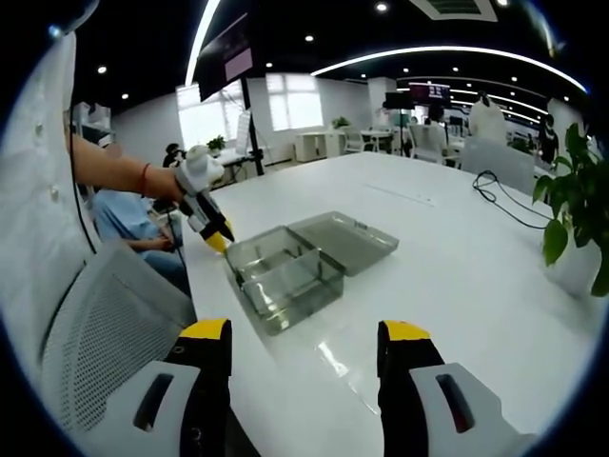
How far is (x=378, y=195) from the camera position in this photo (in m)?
0.547

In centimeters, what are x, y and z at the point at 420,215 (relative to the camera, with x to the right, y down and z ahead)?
(26.8, -4.1, 41.6)

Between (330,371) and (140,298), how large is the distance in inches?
9.56

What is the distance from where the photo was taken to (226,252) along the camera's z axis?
0.971 feet

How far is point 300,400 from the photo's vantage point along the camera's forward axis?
0.465 feet

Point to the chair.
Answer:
[105,332]

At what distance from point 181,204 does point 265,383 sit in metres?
0.304

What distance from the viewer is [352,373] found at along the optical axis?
0.161 m

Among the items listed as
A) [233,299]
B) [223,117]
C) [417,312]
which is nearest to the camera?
[417,312]

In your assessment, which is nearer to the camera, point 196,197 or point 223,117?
point 196,197

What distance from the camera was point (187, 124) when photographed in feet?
12.360

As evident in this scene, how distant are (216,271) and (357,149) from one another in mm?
3645

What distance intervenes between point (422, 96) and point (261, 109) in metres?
3.929

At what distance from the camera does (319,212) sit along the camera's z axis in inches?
19.17

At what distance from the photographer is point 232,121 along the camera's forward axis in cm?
424.1

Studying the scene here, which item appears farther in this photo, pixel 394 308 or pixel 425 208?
pixel 425 208

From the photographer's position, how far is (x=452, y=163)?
1675 mm

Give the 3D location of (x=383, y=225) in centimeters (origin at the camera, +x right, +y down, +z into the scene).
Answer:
(16.3, -1.7, 40.1)
